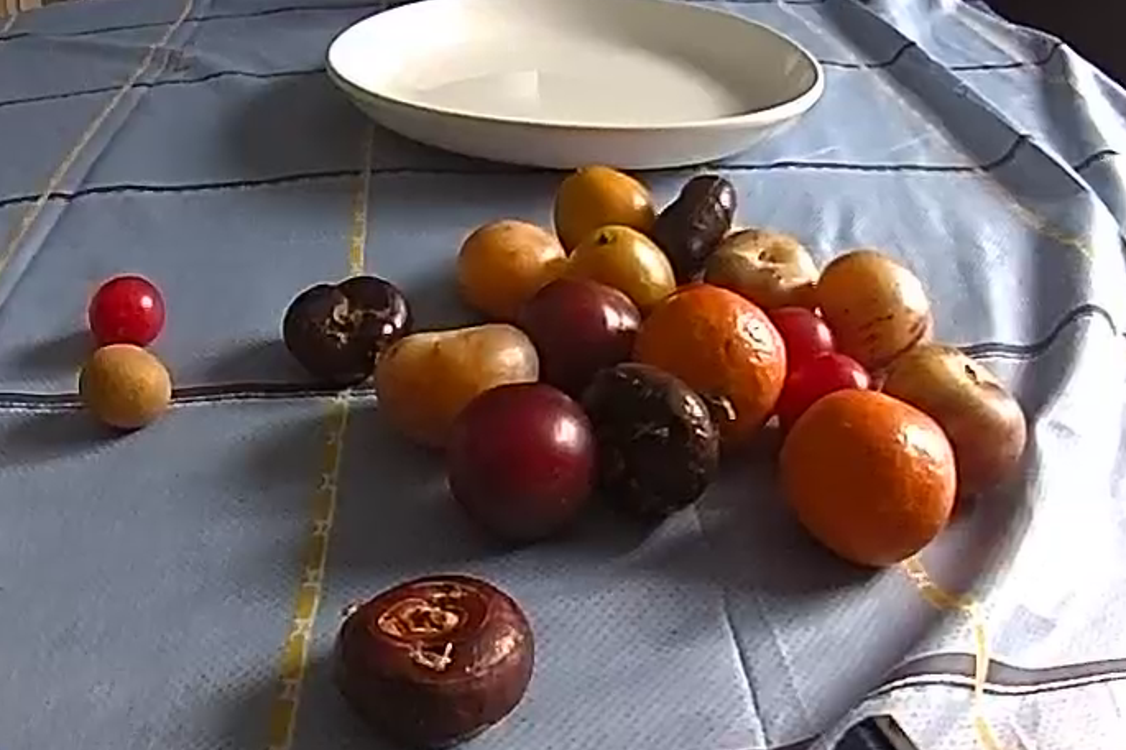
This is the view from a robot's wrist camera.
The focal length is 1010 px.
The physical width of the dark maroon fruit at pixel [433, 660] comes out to 0.04 m.
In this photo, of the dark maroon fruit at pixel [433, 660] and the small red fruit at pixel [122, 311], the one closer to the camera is the dark maroon fruit.
